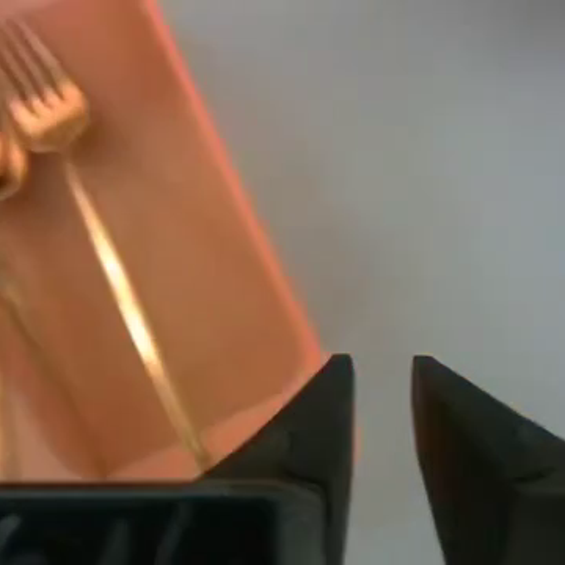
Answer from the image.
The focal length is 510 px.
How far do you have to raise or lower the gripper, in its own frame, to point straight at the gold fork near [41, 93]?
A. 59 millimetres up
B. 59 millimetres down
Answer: A. 59 millimetres up
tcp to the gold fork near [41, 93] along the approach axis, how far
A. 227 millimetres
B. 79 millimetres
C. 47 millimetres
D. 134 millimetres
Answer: B. 79 millimetres
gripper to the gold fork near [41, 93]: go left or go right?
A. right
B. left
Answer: B. left
